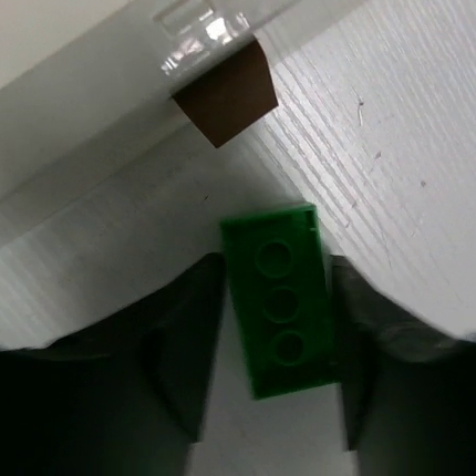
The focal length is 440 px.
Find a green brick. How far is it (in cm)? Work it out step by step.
Position in the image: (272, 248)
Edges: (267, 214), (295, 390)
Size in pixels = √((295 - 267)² + (390 - 214)²) = 178 px
True size ≈ 6.3 cm
Depth = focal length × true size / size in pixels = 440 × 6.3 / 178 = 15.6 cm
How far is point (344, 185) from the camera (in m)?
0.15
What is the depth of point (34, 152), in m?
0.07
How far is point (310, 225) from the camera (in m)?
0.14
